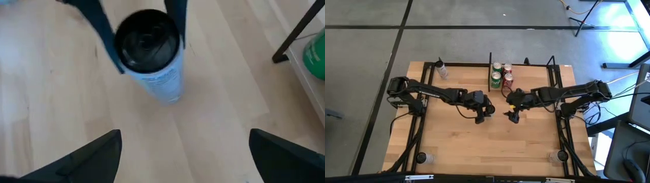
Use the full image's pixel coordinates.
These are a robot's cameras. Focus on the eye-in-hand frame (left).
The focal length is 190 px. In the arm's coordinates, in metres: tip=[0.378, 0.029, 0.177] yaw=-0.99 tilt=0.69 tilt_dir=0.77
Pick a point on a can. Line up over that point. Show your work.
Can: pixel (150, 56)
Spot straight below the gripper: (193, 156)
Offset right in the picture ≈ -0.028 m
Offset up in the picture ≈ 0.070 m
Picture right, in the arm's axes = (cos(yaw), sin(yaw)) = (cos(-0.99), sin(-0.99)) = (0.549, -0.836)
Picture up, in the arm's axes = (-sin(yaw), cos(yaw)) = (0.836, 0.549)
Move = offset right × picture right + offset up × picture up = -0.028 × (0.549, -0.836) + 0.070 × (0.836, 0.549) = (0.043, 0.062) m
New position = tip + move = (0.378, 0.029) + (0.043, 0.062) = (0.421, 0.091) m
Distance to move = √(0.043² + 0.062²) = 0.075 m
Lined up to begin with (within 0.02 m)? 0.075 ≥ 0.02, so no
